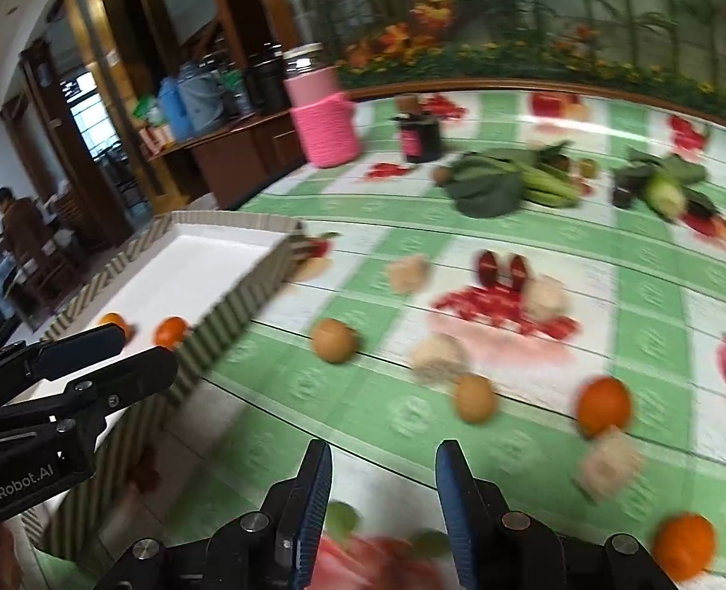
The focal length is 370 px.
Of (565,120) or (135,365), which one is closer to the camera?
(135,365)

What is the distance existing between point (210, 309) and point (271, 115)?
4.471 feet

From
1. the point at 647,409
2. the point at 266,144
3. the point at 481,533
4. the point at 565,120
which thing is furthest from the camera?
the point at 266,144

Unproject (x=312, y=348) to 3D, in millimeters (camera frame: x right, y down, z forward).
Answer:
(-30, 32, 221)

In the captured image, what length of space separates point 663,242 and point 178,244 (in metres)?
0.508

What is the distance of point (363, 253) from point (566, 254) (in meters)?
0.165

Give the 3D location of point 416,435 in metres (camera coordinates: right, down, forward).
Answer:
(0.027, 0.069, 0.173)

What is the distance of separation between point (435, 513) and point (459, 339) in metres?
0.105

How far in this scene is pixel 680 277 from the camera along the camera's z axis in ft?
0.680

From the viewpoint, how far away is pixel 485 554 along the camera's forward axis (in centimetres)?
6.2

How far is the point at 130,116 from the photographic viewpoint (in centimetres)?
163.2

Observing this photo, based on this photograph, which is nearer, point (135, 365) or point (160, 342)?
point (135, 365)

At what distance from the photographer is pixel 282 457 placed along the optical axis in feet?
0.587

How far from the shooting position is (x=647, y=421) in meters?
0.140

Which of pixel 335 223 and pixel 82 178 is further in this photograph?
pixel 82 178

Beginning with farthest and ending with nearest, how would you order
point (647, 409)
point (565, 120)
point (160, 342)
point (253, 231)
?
point (565, 120)
point (253, 231)
point (160, 342)
point (647, 409)

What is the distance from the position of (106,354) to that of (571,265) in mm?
309

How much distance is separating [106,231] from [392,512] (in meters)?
3.875

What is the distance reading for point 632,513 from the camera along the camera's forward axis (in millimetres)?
110

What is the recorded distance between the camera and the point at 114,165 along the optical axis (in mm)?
3397

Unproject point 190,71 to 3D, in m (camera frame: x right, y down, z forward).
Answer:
(-0.741, -1.006, 1.268)

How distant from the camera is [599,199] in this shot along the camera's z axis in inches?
12.18

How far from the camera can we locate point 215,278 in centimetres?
33.2
